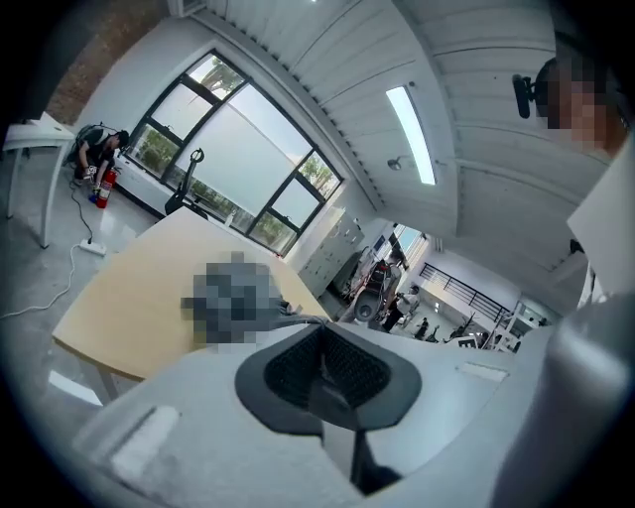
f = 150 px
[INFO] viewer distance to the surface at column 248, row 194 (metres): 2.291
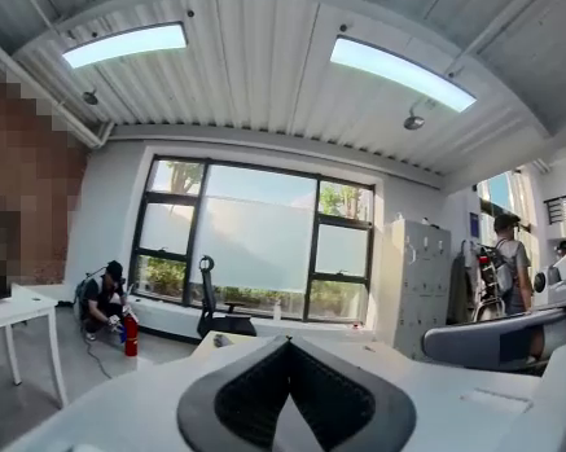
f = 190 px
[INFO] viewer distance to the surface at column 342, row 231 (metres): 2.736
